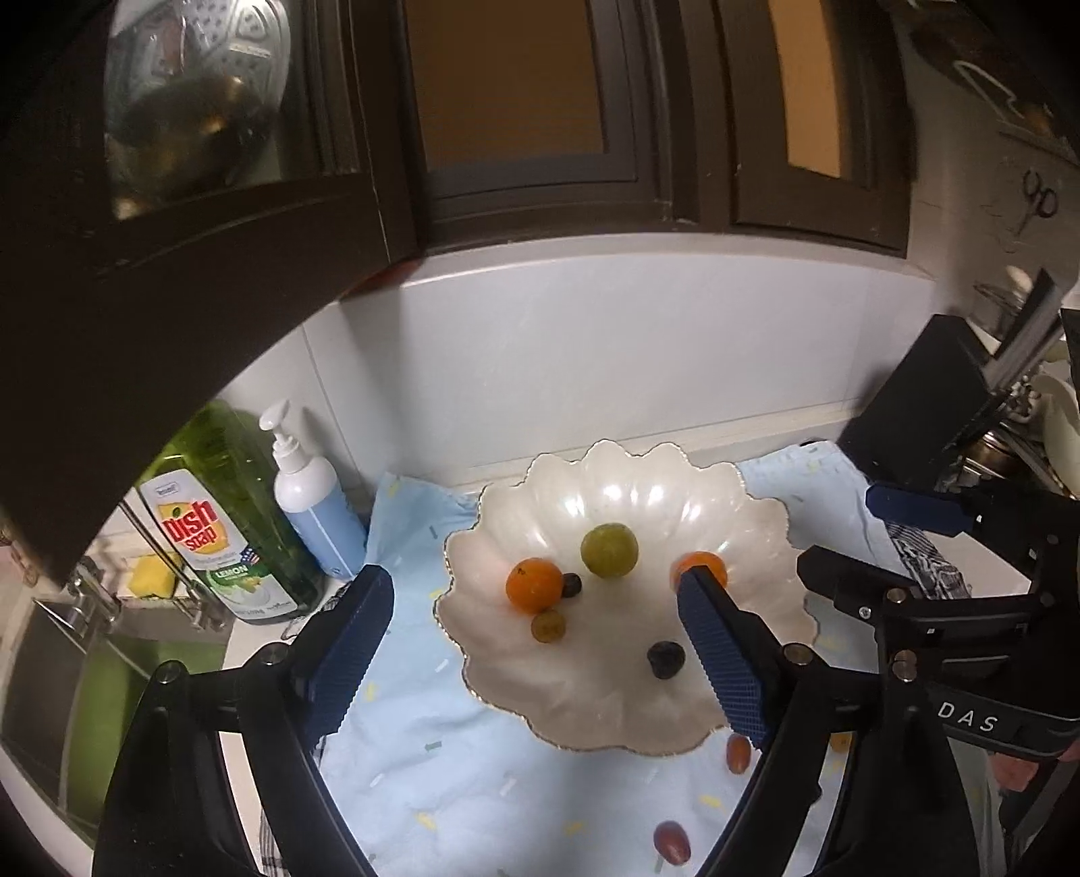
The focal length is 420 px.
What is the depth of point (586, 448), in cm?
41.4
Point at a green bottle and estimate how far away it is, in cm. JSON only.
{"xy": [208, 485], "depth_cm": 23.8}
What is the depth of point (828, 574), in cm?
11.9
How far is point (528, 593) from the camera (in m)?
0.311
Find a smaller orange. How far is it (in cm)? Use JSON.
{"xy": [534, 583], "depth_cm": 31.2}
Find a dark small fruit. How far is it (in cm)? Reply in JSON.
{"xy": [665, 656], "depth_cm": 26.2}
